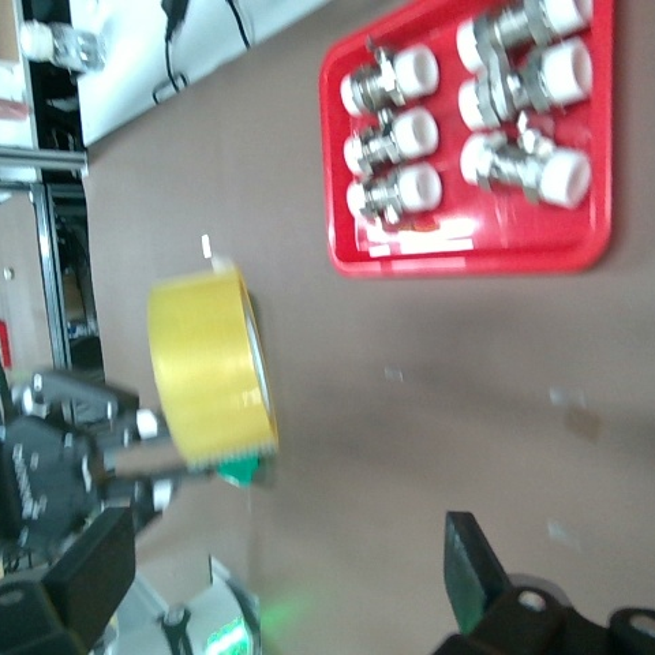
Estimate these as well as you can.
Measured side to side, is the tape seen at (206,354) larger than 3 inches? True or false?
False.
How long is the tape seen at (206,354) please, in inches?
~3.7 inches.
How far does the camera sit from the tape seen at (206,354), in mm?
~246 millimeters.
